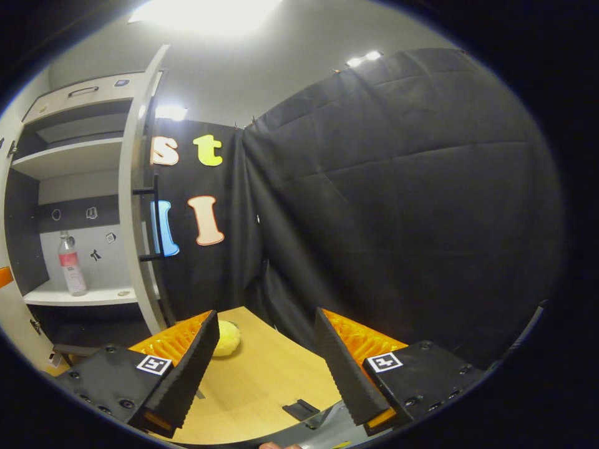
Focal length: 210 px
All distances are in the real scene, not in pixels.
Point (312, 370) and point (242, 133) are one thousand five hundred eighty-nine millimetres apart.
Measured from the camera, the closer of point (370, 210) and point (242, 133) is point (370, 210).
The z-distance from the camera to point (179, 172) is nine hundred two millimetres.
Depth-wise, of point (402, 131) and point (312, 370), the nearer is point (312, 370).
In this image, the depth of point (298, 359) is roughly five hundred forty-five millimetres.
Measured from the camera, point (256, 211) is one thousand one hundred fifty-one millimetres away.
The distance separating point (179, 172) and point (370, 210) is roughly nine hundred sixty-nine millimetres.
distance from point (256, 211) to point (298, 359) is roughly nine hundred ten millimetres
